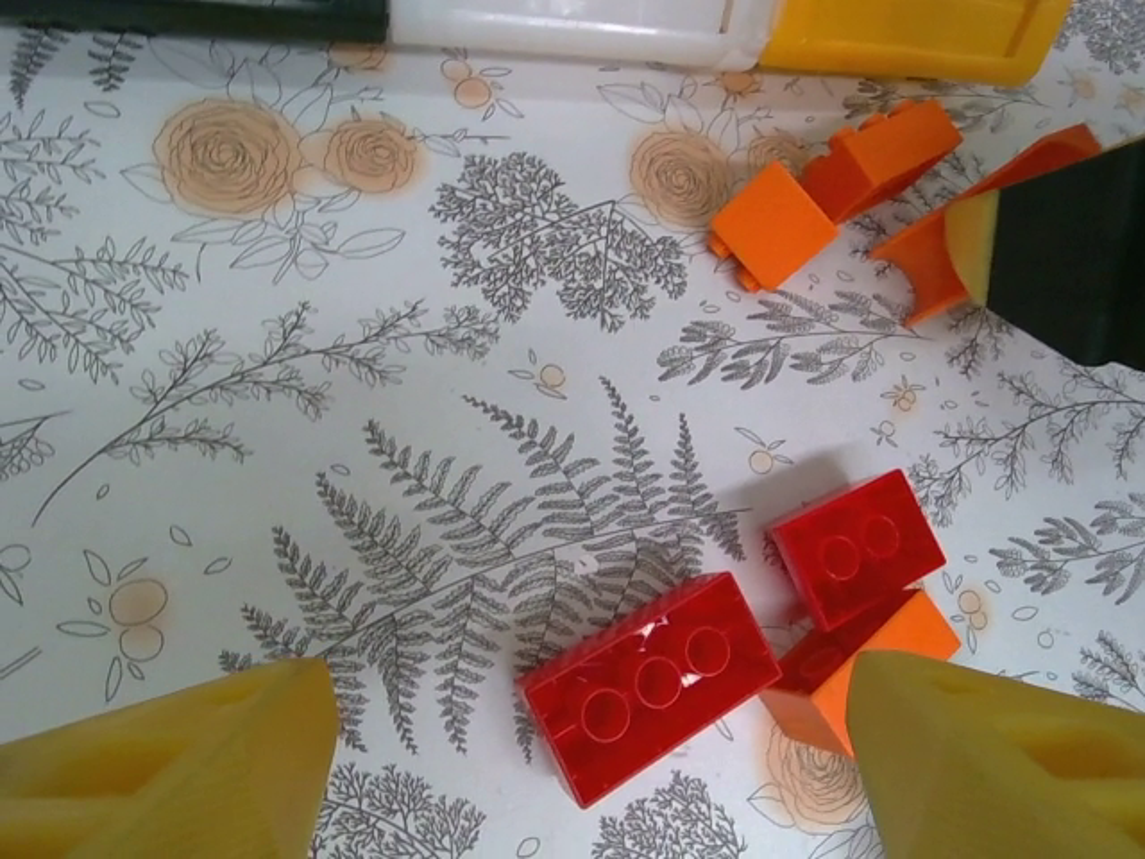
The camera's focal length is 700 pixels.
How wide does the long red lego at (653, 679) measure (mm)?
33 mm
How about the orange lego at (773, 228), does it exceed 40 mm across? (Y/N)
N
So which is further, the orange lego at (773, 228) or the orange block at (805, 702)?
the orange lego
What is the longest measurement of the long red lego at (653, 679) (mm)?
62 mm
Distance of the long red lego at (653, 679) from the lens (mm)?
179 mm
